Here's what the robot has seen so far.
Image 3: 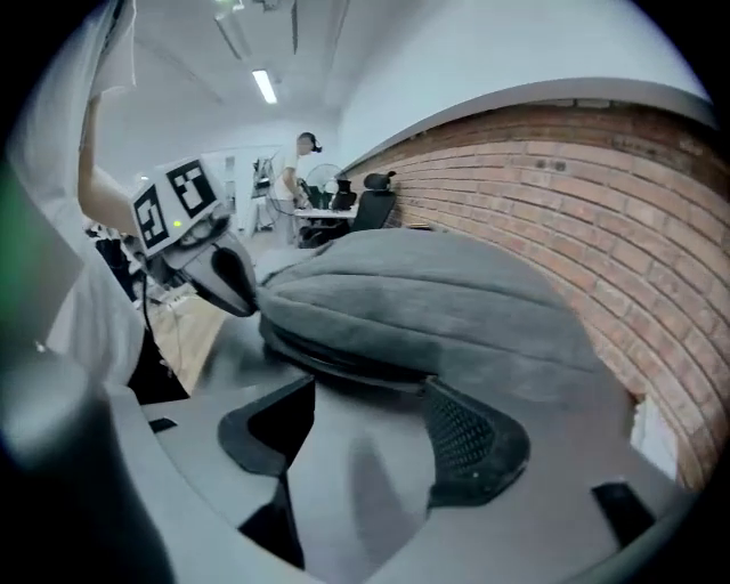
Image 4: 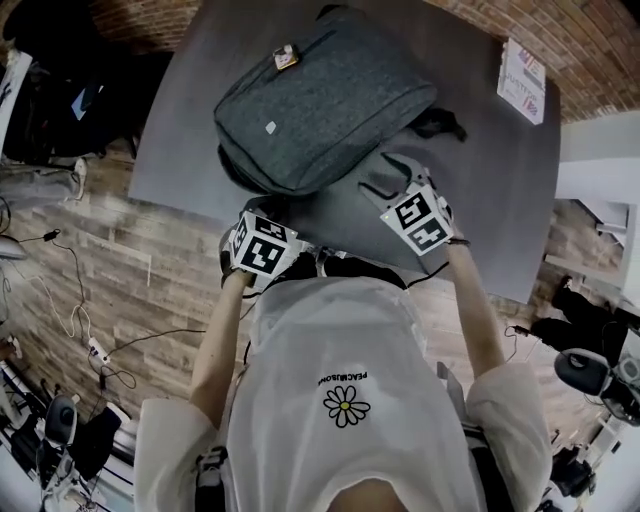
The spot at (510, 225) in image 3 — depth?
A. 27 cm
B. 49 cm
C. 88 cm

B. 49 cm

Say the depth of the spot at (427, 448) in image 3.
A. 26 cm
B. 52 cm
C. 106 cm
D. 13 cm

D. 13 cm

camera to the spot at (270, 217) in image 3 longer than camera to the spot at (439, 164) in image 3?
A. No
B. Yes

B. Yes

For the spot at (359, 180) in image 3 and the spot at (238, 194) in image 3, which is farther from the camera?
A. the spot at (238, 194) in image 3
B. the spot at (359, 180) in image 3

A. the spot at (238, 194) in image 3

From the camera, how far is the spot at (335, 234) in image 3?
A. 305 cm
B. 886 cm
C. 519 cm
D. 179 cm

D. 179 cm

